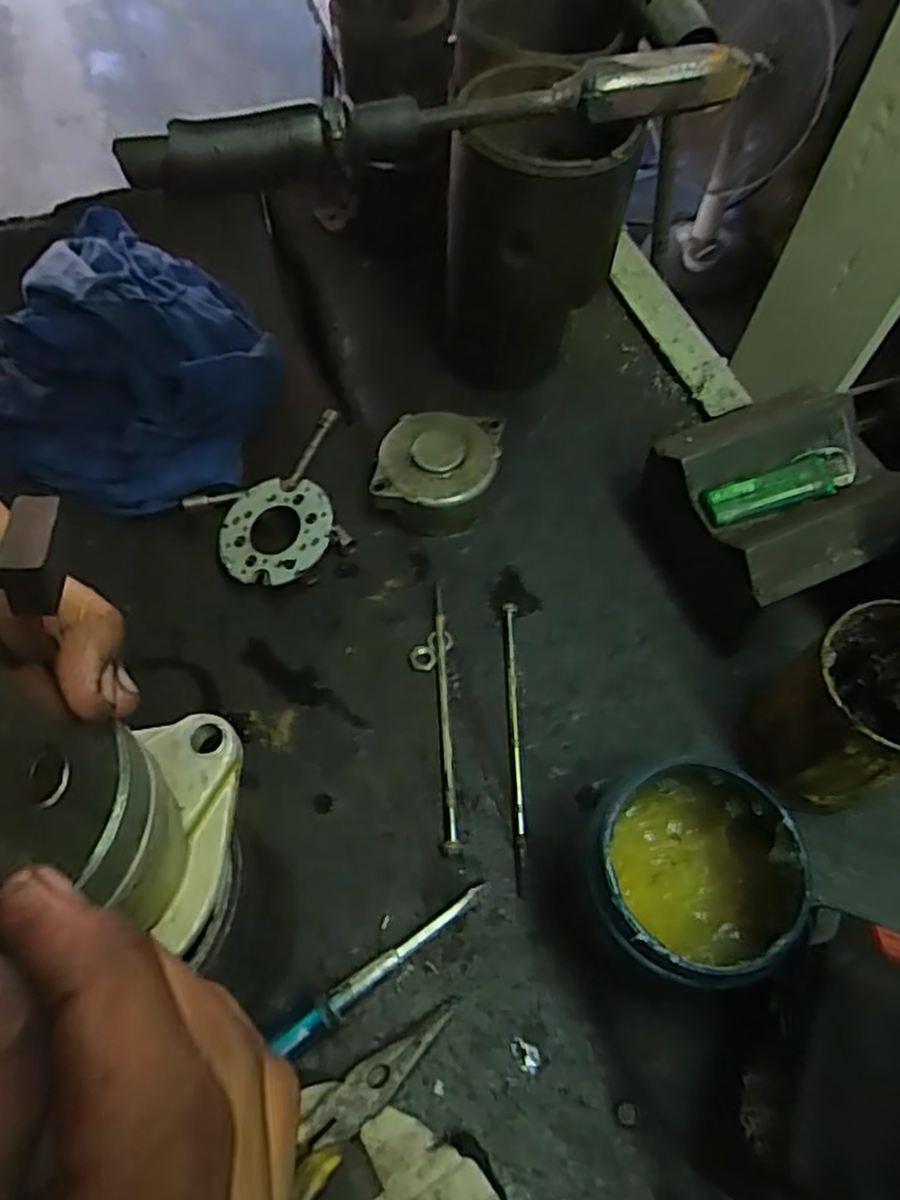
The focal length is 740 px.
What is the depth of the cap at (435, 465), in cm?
49.7
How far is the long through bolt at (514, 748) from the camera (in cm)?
42.2
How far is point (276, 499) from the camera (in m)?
0.472
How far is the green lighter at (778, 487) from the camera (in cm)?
41.4
